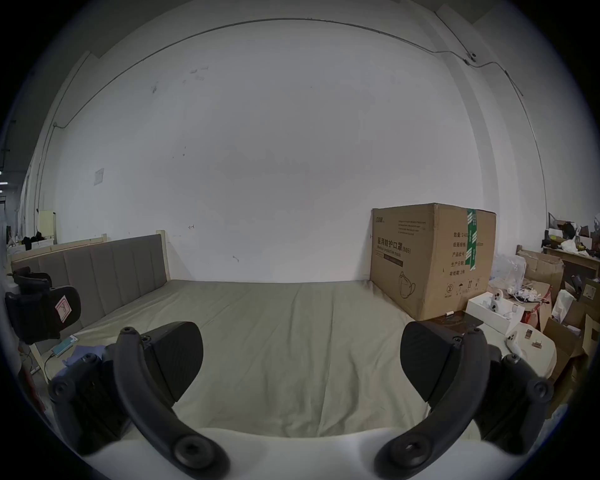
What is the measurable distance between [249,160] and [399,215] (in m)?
0.977

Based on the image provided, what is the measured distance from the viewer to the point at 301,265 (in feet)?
3.868

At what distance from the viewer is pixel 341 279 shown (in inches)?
47.20

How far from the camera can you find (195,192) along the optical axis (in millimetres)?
1097

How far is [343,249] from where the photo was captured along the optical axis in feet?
3.853

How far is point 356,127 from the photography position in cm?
106.6

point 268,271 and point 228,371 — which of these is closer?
point 228,371

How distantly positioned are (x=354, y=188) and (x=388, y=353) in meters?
0.986

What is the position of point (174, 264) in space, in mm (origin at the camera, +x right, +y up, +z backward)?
(-975, -190, -1152)

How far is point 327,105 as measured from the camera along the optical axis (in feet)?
3.423

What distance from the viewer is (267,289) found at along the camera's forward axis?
41.28 inches

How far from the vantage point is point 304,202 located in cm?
113.2

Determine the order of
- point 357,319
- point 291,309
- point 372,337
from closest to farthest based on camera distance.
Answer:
point 372,337, point 357,319, point 291,309

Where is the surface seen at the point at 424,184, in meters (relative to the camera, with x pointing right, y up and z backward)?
(0.951, 0.429, -1.108)

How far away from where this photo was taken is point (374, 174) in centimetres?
111.4

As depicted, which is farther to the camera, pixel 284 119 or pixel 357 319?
pixel 284 119

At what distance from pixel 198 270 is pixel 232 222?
455 mm

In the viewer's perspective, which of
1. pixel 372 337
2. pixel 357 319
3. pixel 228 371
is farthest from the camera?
pixel 357 319

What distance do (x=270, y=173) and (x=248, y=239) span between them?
0.457 meters

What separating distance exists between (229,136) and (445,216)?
134.1 centimetres

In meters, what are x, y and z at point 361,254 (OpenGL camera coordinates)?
(0.421, -0.098, -1.182)

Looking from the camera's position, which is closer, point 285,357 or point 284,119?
point 285,357

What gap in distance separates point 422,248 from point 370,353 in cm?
47.1
